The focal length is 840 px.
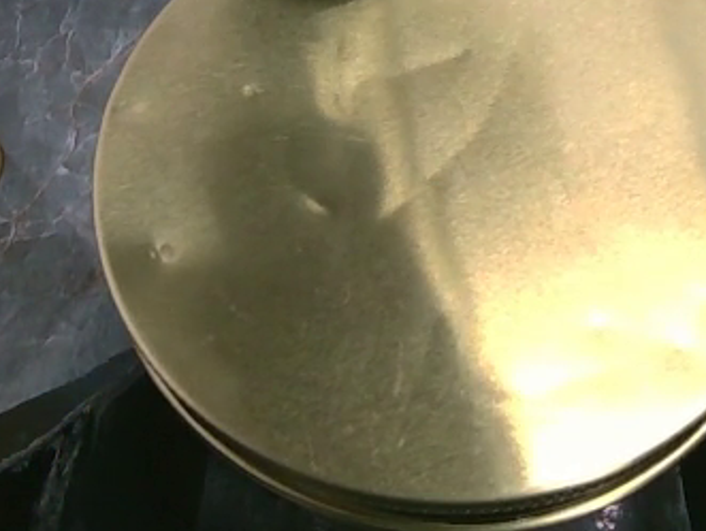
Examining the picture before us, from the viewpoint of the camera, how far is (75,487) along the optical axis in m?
0.093

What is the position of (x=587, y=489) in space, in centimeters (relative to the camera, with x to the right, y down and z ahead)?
(2.3, 2.2, 8.1)

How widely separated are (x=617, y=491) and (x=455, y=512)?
1.7cm

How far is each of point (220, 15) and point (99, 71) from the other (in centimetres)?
9.4

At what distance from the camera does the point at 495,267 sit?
0.088 meters

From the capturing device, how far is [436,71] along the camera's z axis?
98 mm

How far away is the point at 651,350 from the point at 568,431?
0.012m

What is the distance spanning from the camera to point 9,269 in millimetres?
170

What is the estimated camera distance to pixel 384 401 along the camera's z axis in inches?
3.29

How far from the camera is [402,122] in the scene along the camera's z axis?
9.6cm

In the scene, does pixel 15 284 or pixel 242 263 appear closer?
pixel 242 263

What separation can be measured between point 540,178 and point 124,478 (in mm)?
61

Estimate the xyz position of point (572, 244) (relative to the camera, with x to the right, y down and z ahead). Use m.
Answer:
(0.024, -0.002, 0.088)

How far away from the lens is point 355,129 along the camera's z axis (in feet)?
0.315

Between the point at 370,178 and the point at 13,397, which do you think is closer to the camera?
the point at 370,178

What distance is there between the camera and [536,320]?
8.5 cm

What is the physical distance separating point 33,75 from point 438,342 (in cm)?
14.0

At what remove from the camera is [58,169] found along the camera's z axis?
179mm

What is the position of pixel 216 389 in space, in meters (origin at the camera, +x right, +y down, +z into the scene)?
(-0.013, 0.012, 0.086)

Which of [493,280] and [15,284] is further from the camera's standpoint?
[15,284]
